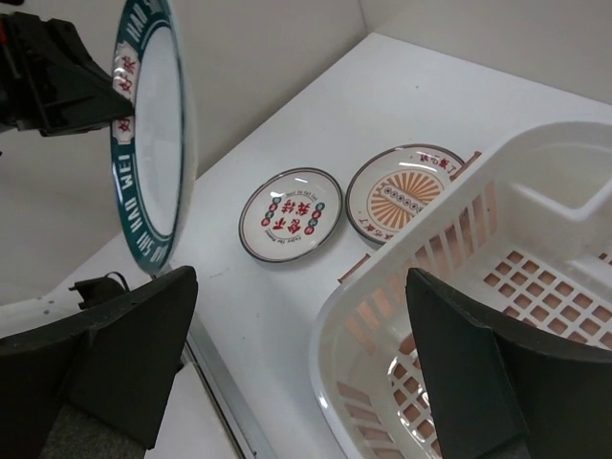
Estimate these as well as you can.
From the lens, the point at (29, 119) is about 33 centimetres away.
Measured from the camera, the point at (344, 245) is 60 centimetres away.
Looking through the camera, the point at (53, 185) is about 70 centimetres away.
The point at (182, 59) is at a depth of 20 centimetres.
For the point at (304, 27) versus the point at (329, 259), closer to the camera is the point at (329, 259).
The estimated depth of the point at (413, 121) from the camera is 69 centimetres.
